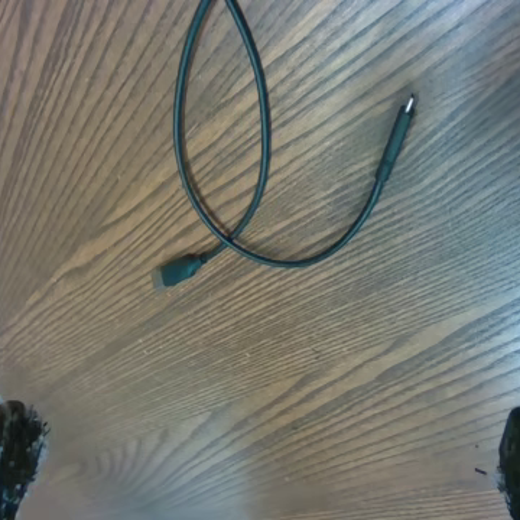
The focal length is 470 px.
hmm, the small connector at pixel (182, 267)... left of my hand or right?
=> Left.
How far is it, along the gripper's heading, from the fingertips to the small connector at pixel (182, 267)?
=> 8.3 inches.
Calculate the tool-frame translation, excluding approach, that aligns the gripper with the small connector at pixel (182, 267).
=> Left by 2.5 inches; down by 2.5 inches.
